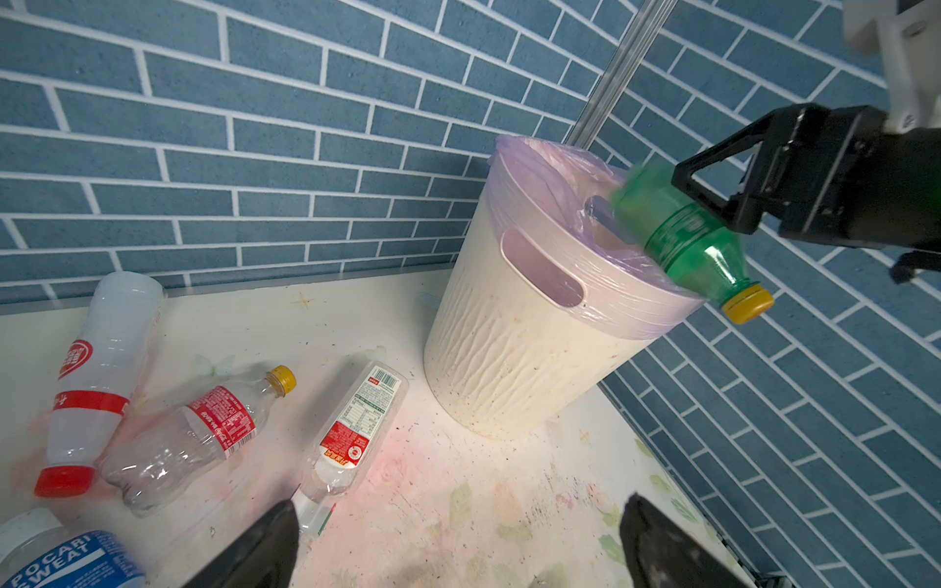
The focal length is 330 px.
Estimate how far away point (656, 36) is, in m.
0.527
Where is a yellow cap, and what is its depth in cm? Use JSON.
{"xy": [743, 309], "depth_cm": 23.2}
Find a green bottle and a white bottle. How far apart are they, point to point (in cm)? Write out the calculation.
Green bottle: at (687, 239), depth ≈ 24.6 cm
White bottle: at (358, 425), depth ≈ 35.3 cm
Offset in the image plane ≈ 32.4 cm
Depth offset = 35.3 - 24.6 = 10.7 cm
Distance = √(offset in the image plane² + depth offset²) = √(32.4² + 10.7²) = 34.1 cm
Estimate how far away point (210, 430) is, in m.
0.300
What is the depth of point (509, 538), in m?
0.398
